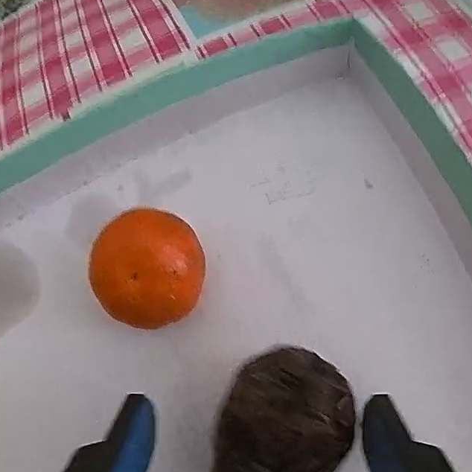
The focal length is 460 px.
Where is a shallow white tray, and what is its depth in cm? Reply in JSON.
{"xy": [406, 89], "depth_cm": 13.0}
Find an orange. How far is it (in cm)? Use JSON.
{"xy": [147, 268], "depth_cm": 12.1}
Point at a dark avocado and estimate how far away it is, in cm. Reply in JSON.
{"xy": [280, 454], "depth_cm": 10.3}
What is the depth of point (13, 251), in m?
0.159
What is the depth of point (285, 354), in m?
0.113
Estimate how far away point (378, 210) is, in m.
0.146
